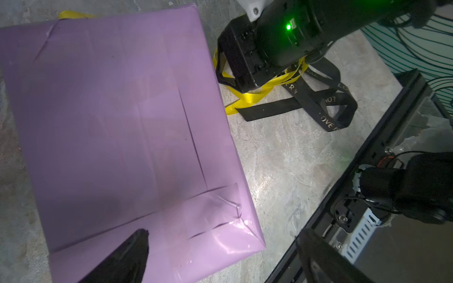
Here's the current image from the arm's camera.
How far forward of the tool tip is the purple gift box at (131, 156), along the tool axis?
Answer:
5.2 cm
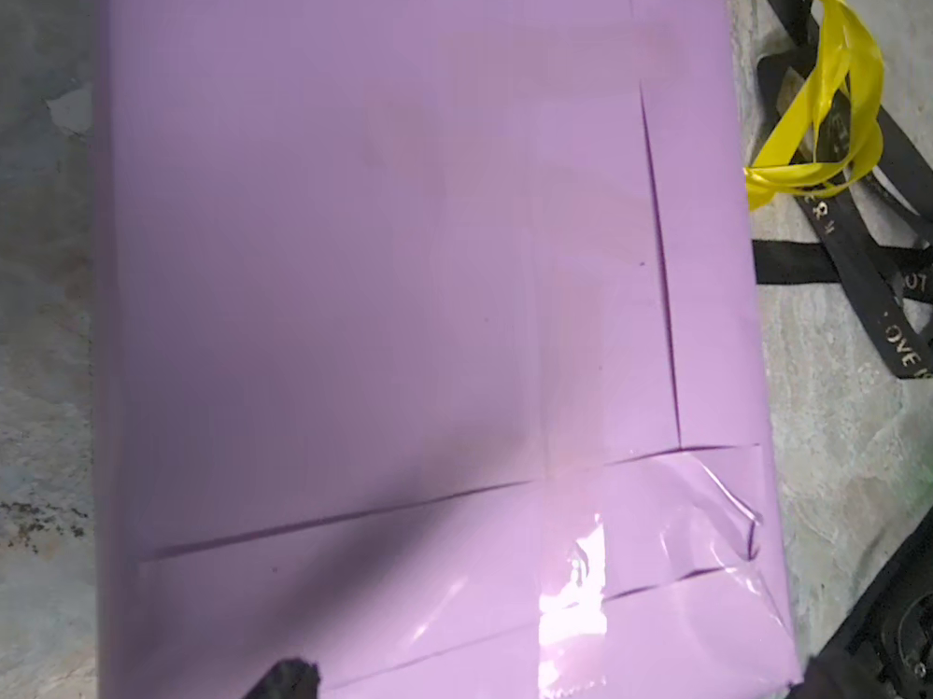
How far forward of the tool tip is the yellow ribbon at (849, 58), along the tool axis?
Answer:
33.8 cm
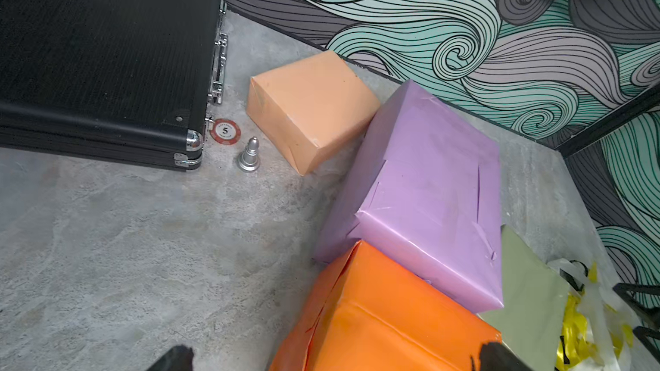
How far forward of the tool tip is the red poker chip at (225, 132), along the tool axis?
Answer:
31.2 cm
